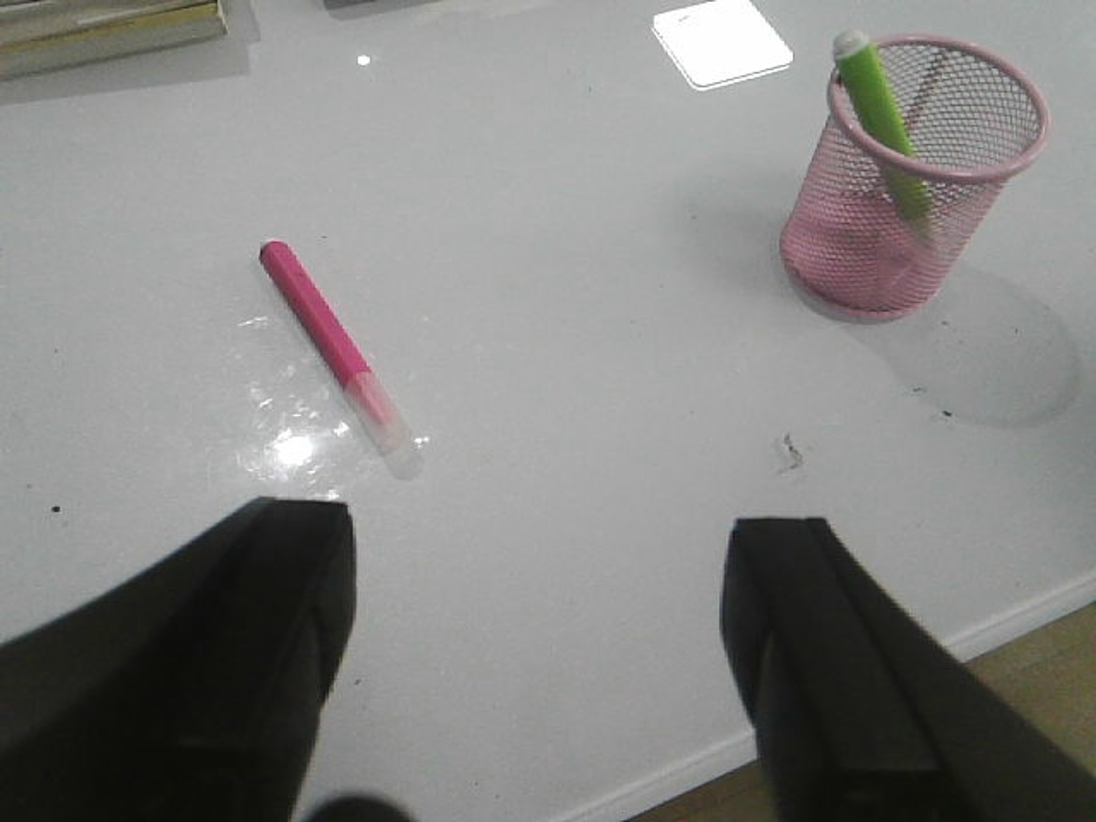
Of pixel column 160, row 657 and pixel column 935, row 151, pixel column 160, row 657 is higher.
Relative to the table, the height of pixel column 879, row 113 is 92 mm.
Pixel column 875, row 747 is 252 mm above the table.
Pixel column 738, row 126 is 0 mm above the table.
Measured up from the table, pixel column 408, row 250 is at 0 mm.
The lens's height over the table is 331 mm.
